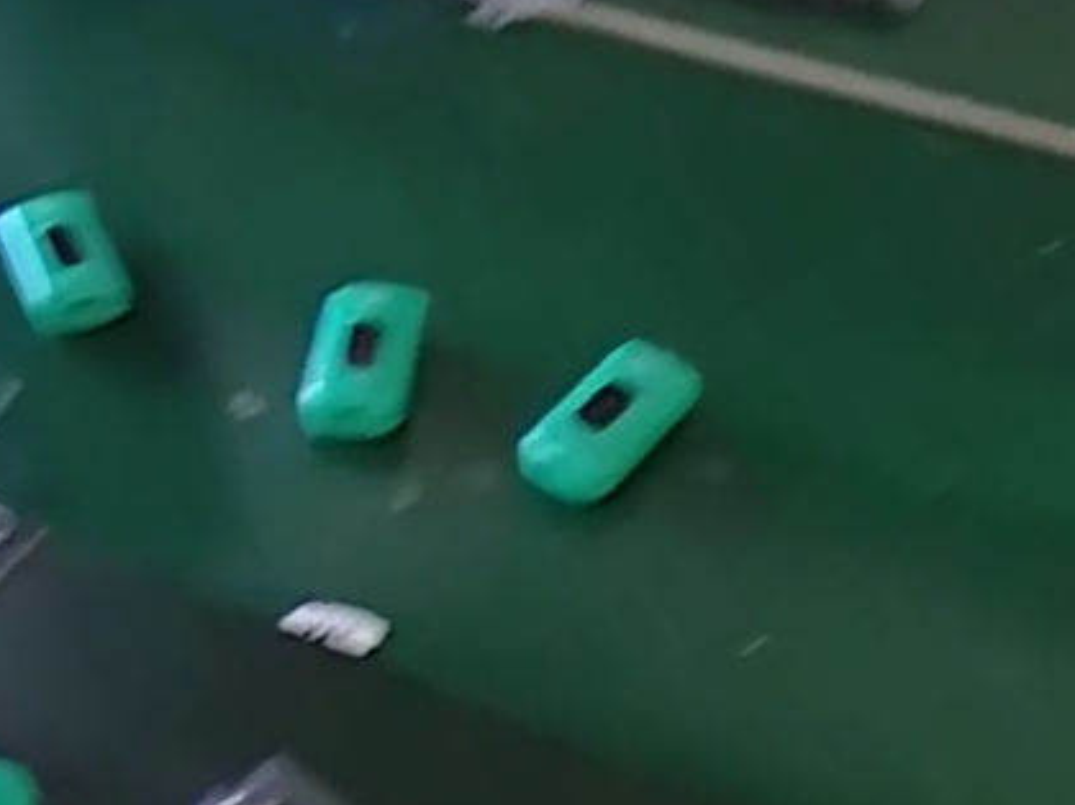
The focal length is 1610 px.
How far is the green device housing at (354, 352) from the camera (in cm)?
62.5
